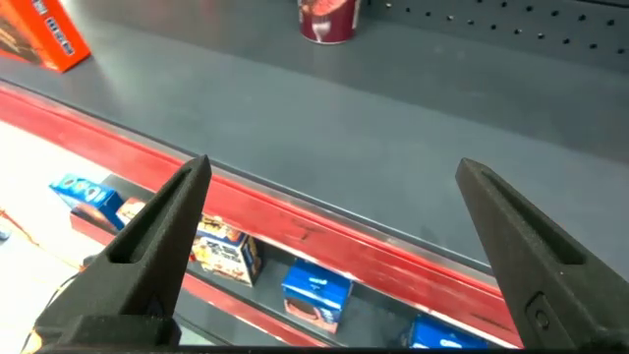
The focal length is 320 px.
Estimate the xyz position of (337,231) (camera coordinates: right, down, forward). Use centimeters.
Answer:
(1.9, 4.2, 24.8)

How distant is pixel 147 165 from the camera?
0.289 meters

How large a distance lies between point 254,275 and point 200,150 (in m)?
0.364

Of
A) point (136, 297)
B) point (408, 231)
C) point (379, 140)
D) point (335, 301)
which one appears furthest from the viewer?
point (335, 301)

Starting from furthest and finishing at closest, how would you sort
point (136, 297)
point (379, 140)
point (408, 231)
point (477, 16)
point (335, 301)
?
point (335, 301) → point (477, 16) → point (379, 140) → point (408, 231) → point (136, 297)

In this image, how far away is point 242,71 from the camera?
35.8 cm

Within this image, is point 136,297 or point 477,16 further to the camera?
point 477,16

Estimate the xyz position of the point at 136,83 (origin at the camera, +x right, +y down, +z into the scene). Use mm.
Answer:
(-187, -100, 340)

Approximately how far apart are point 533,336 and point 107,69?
1.385ft

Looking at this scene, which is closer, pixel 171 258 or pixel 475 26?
pixel 171 258

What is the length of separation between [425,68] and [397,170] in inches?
6.36

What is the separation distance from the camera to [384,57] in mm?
378

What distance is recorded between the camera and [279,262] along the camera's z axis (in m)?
0.626

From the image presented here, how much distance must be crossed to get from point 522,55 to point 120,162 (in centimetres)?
45.8

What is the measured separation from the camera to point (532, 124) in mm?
311

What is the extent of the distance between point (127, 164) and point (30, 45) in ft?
0.547

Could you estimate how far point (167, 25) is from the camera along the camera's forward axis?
1.359 feet

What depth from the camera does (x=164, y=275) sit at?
84 mm

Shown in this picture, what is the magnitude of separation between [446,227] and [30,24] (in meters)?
0.416

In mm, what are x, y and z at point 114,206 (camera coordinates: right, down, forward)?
(-399, 60, 647)

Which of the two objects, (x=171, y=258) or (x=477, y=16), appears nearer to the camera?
(x=171, y=258)

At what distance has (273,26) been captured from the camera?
1.371 feet

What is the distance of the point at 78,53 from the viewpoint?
1.154ft
